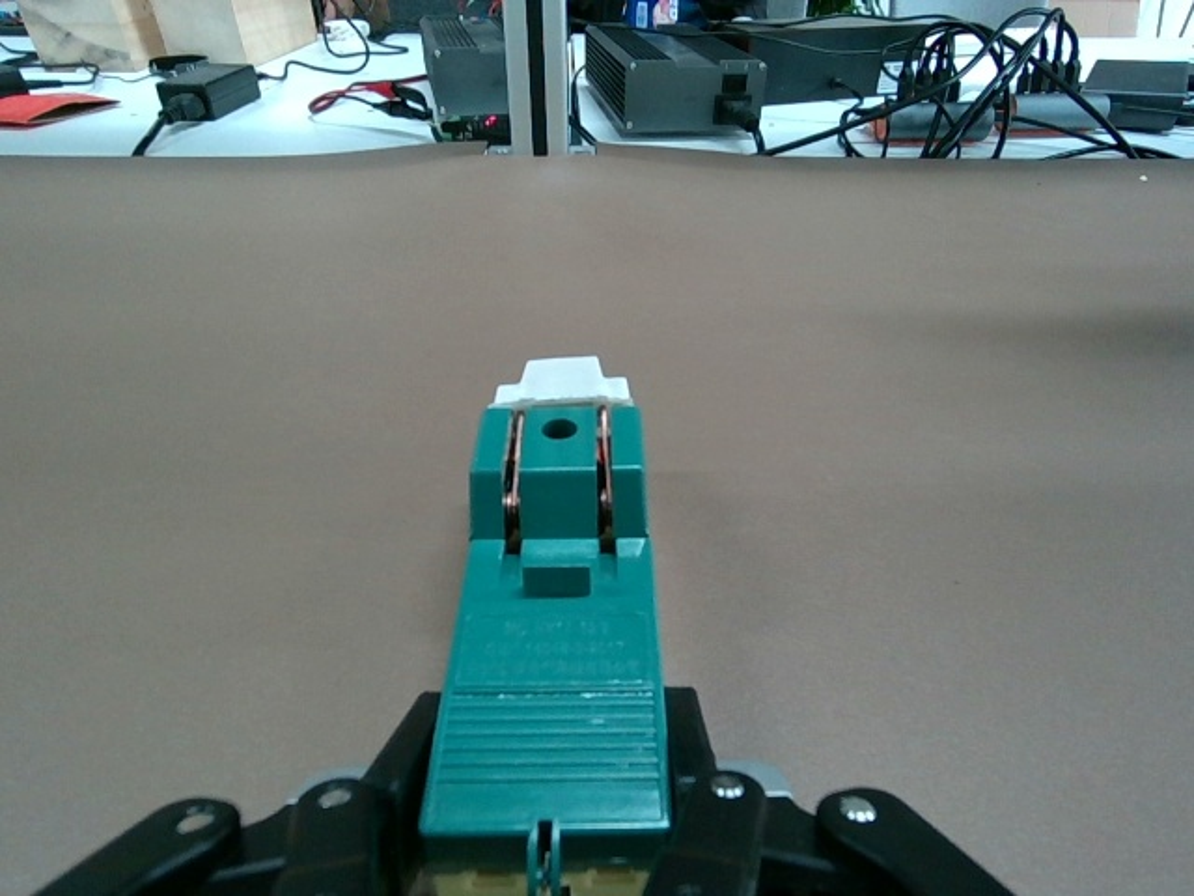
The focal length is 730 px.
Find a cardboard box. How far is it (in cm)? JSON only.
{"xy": [254, 32], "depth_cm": 83.8}
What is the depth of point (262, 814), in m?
0.150
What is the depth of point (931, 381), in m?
0.287
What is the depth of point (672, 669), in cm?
17.8
